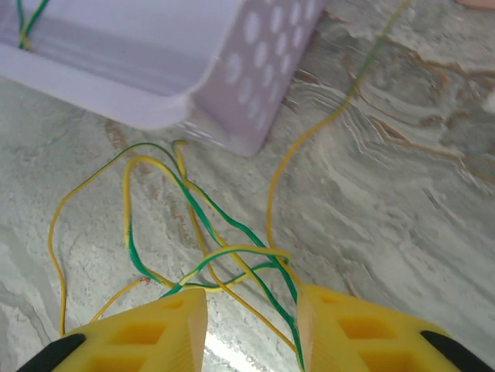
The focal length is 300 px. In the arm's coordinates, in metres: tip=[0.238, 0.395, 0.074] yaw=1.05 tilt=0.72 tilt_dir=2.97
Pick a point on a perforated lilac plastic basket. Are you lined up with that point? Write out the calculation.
Perforated lilac plastic basket: pixel (178, 60)
Where the gripper would land if it went straight down: (284, 285)
Offset right in the image ≈ -0.058 m
Offset up in the image ≈ 0.132 m
Image right, in the arm's axes = (cos(yaw), sin(yaw)) = (cos(1.05), sin(1.05)) = (0.498, 0.867)
Image up, in the arm's axes = (-sin(yaw), cos(yaw)) = (-0.867, 0.498)
Move = offset right × image right + offset up × image up = -0.058 × (0.498, 0.867) + 0.132 × (-0.867, 0.498) = (-0.143, 0.015) m
New position = tip + move = (0.238, 0.395) + (-0.143, 0.015) = (0.095, 0.410) m
Distance to move = √((-0.143)² + 0.015²) = 0.144 m
Lined up (within 0.02 m)? 0.144 ≥ 0.02, so no
